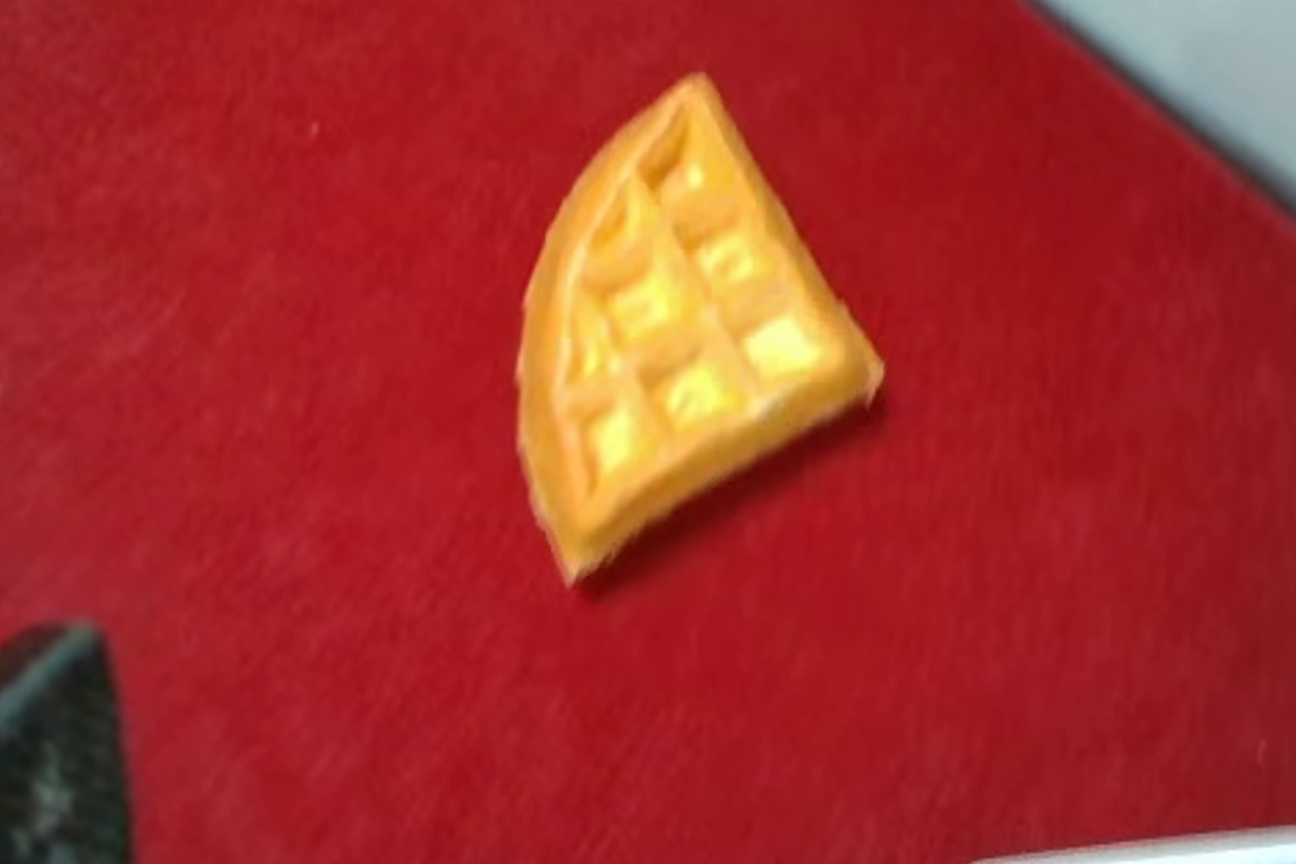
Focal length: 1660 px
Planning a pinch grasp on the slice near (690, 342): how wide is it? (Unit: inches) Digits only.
2.8

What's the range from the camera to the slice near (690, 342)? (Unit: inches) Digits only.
14.4

